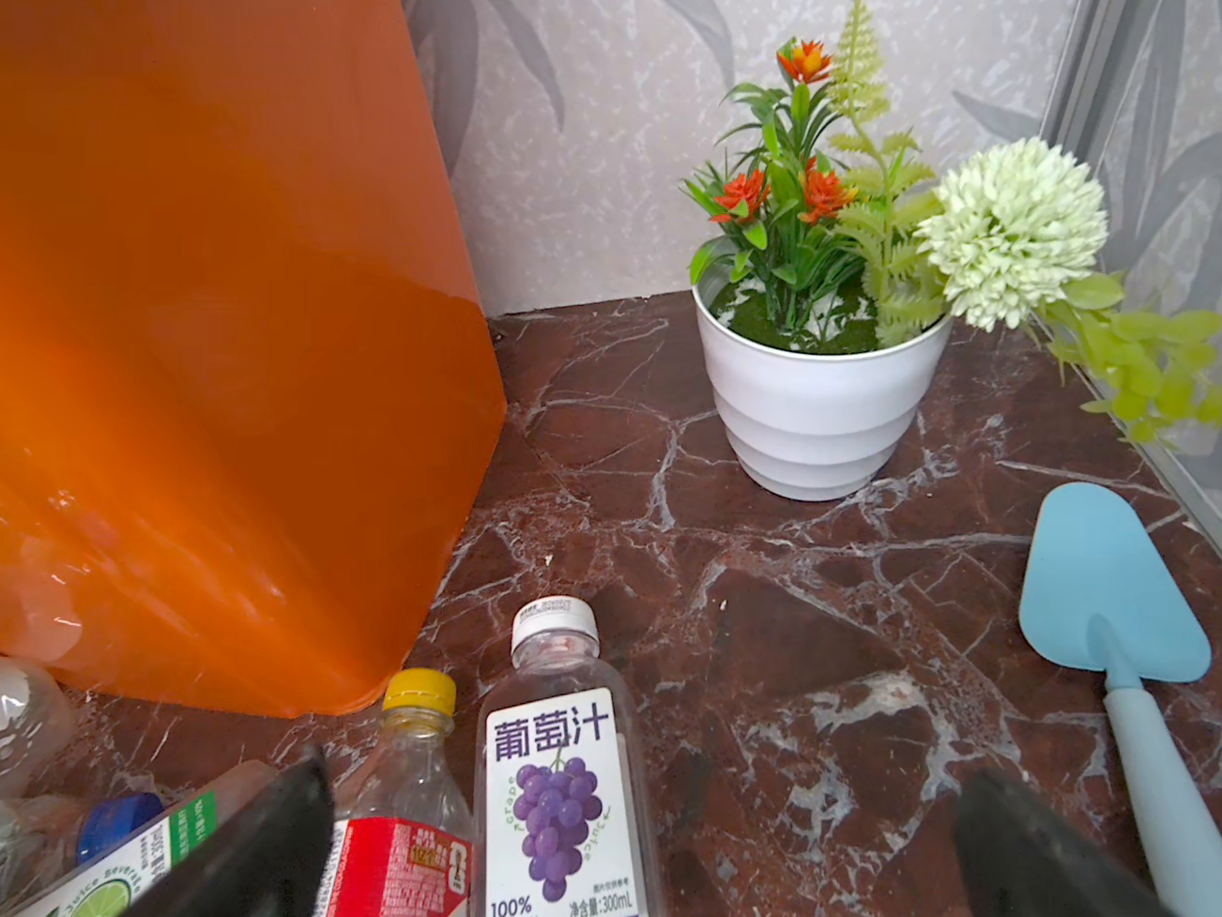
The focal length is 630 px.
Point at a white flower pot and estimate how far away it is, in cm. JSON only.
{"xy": [817, 414], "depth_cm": 29.8}
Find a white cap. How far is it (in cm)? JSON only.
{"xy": [555, 613], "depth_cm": 29.2}
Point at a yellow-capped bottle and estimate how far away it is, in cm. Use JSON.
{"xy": [391, 910], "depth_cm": 21.1}
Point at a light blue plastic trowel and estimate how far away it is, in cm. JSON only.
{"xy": [1105, 609], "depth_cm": 29.6}
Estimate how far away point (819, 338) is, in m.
0.33
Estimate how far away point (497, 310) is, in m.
0.55
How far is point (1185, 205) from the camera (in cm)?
38.7
